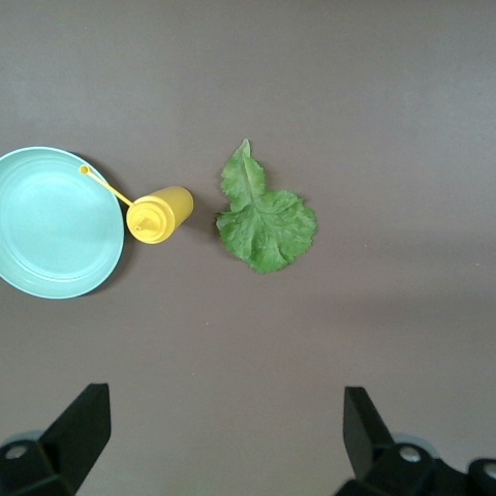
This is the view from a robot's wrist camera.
Query: Give the lateral move that would center the gripper on the lettuce leaf seen at x=265, y=222.
Result: 25 millimetres to the right.
Query: Along the tool's up/down axis, how far is the bottle seen at x=158, y=214 from the gripper's pointing line?
Result: 68 millimetres up.
Query: What is the remaining forward travel for the fingers to reach the bottle seen at x=158, y=214?
Result: ~229 millimetres.
